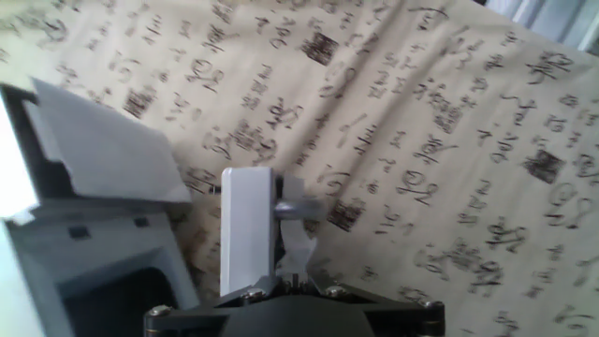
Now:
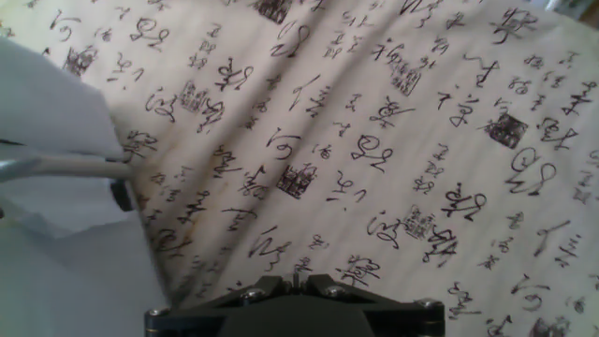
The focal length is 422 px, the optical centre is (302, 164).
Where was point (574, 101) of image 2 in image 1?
out of view
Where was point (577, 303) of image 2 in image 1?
out of view
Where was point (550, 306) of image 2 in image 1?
out of view
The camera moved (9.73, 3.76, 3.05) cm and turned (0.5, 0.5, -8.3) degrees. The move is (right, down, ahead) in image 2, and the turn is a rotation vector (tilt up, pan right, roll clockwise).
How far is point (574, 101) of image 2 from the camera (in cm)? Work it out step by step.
In image 1: out of view, so can't triangulate
Estimated depth ≈ 45.0 cm
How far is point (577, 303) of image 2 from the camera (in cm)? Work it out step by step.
In image 1: out of view, so can't triangulate
Estimated depth ≈ 43.8 cm
